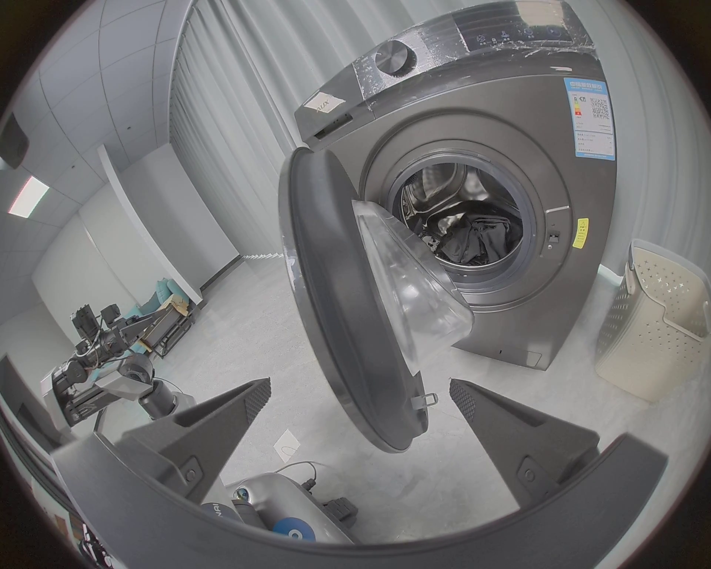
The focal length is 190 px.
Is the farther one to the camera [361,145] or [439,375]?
[439,375]

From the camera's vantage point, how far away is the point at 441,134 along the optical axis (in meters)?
0.246

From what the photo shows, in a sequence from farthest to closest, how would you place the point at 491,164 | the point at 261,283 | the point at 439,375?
the point at 261,283
the point at 439,375
the point at 491,164

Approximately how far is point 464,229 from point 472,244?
0.058 m

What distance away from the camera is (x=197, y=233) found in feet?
9.789

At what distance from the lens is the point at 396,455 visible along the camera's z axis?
44.3 cm

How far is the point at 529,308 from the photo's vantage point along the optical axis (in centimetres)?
33.4

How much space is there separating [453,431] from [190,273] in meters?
4.357

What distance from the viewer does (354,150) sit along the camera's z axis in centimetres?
35.5

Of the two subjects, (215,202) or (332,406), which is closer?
(332,406)

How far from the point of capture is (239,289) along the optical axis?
86.29 inches

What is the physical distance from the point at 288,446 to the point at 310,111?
103.4cm

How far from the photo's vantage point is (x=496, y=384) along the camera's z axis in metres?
0.474

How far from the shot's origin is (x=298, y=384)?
791 mm

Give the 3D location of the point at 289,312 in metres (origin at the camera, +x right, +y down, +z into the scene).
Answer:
(-0.455, 0.194, 1.286)

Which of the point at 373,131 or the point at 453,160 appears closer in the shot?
the point at 453,160

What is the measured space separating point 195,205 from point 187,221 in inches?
13.31

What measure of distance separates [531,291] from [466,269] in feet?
0.588

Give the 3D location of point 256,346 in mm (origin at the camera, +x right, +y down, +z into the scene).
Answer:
(-637, 404, 1128)

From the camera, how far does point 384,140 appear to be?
1.006 ft

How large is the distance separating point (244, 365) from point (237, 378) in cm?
8.9

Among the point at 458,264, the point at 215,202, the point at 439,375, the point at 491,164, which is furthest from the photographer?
the point at 215,202

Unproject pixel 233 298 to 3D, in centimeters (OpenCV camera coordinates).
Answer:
(-145.9, 16.3, 206.1)
